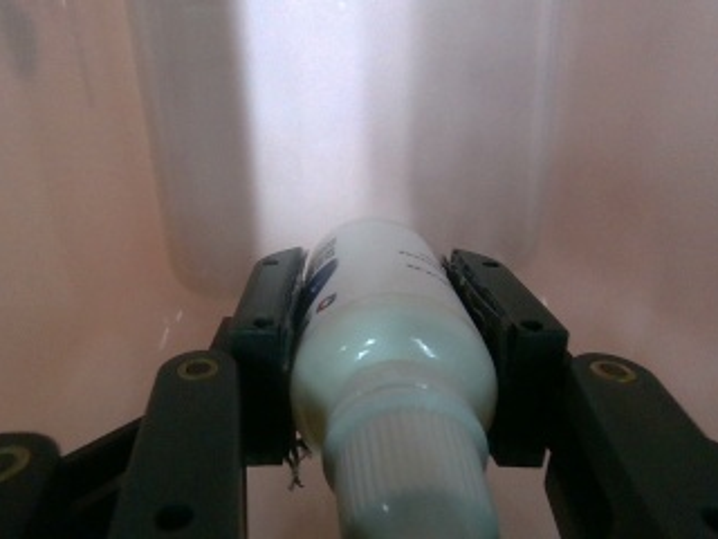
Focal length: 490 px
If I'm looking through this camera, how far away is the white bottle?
6.7 centimetres or so.

